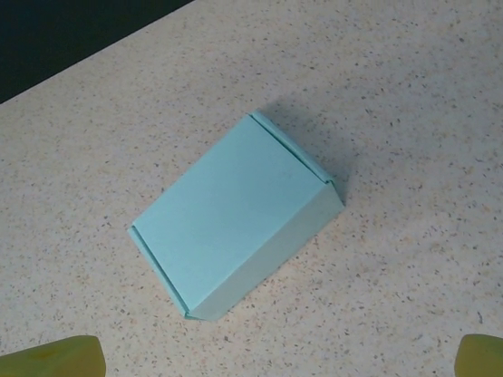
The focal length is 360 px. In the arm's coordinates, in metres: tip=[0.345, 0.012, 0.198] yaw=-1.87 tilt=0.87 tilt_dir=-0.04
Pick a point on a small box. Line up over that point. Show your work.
Small box: at (255, 198)
Going straight down, the gripper lands at: (353, 355)
Error right in the picture ~ -0.062 m
Error up in the picture ~ 0.117 m
Picture right, in the arm's axes = (cos(yaw), sin(yaw)) = (cos(-1.87), sin(-1.87)) = (-0.295, -0.956)
Picture up, in the arm's axes = (-sin(yaw), cos(yaw)) = (0.956, -0.295)
Move = error right * picture right + error up * picture up = -0.062 * (-0.295, -0.956) + 0.117 * (0.956, -0.295) = (0.130, 0.025) m
New position = tip + move = (0.345, 0.012) + (0.130, 0.025) = (0.475, 0.037) m
Length of the move = sqrt(0.130**2 + 0.025**2) = 0.132 m
Already lined up (within 0.02 m)? 0.132 >= 0.02, so no
